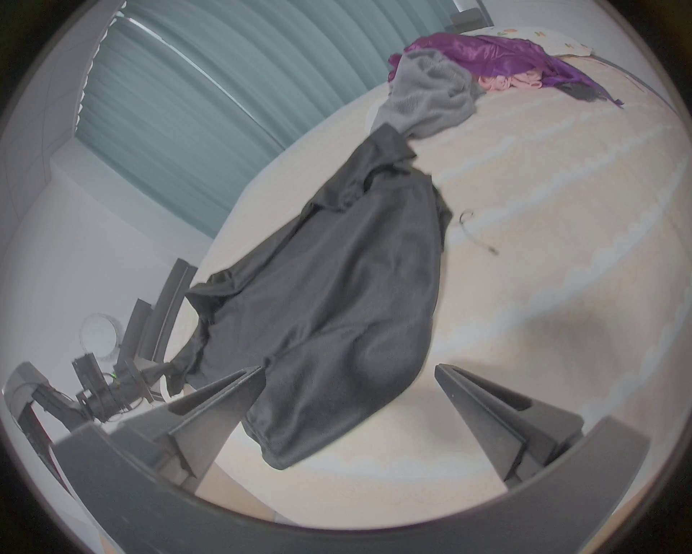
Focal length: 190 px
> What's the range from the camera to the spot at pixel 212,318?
Somewhere near 336 millimetres.
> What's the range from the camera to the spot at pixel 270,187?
Somewhere near 622 millimetres.
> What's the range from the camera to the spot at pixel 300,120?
Somewhere near 1118 millimetres.
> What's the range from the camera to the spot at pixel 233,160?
Somewhere near 1329 millimetres.
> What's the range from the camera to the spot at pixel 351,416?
Somewhere near 113 millimetres.
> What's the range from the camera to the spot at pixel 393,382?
Somewhere near 108 millimetres.
